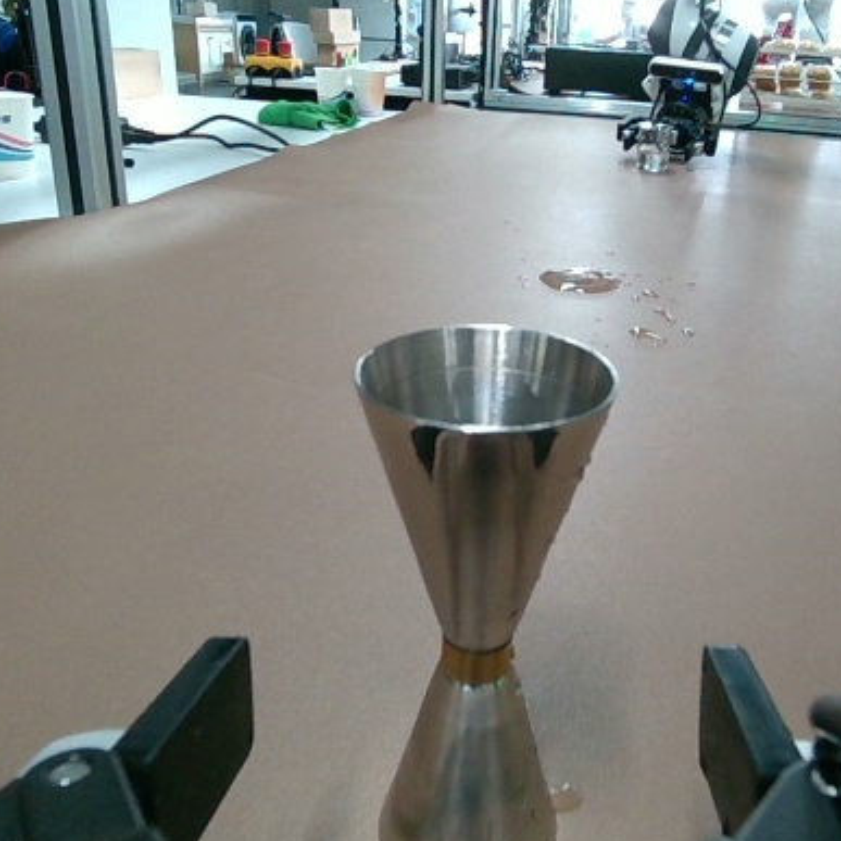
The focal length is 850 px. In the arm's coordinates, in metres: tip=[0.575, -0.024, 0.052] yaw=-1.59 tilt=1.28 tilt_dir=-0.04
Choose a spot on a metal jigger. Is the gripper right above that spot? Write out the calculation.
Metal jigger: pixel (505, 440)
Where the gripper would land: (475, 693)
Error right in the image ≈ 0.004 m
Error up in the image ≈ -0.009 m, ignoring height (the point only appears above the landing spot because of the viewpoint)
Image right, in the arm's axes = (cos(yaw), sin(yaw)) = (cos(-1.59), sin(-1.59)) = (-0.019, -1.000)
Image up, in the arm's axes = (-sin(yaw), cos(yaw)) = (1.000, -0.019)
Move = error right × image right + error up × image up = 0.004 × (-0.019, -1.000) + (-0.009) × (1.000, -0.019) = (-0.009, -0.004) m
Goal = tip + move = (0.575, -0.024) + (-0.009, -0.004) = (0.566, -0.028) m
Distance to move = √((-0.009)² + (-0.004)²) = 0.010 m
Lined up (within 0.02 m)? 0.010 < 0.02, so yes
